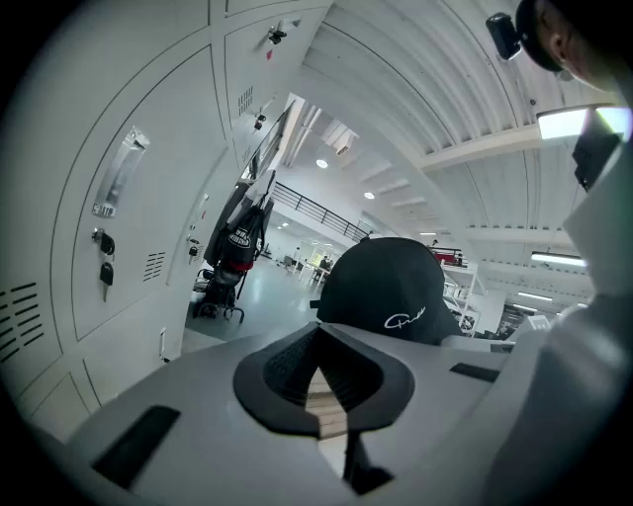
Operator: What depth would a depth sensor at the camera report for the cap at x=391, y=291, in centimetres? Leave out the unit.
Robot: 15.5
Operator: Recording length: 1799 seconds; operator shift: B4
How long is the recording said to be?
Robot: 1799 seconds
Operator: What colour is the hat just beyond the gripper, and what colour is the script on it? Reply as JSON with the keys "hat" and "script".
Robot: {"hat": "black", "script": "white"}
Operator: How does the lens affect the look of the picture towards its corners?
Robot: The wide fisheye view bends straight lines and the corners fade to black.
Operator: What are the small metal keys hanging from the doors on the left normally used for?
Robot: They are used to lock and unlock the locker doors.
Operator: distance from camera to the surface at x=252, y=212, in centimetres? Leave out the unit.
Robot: 114.9
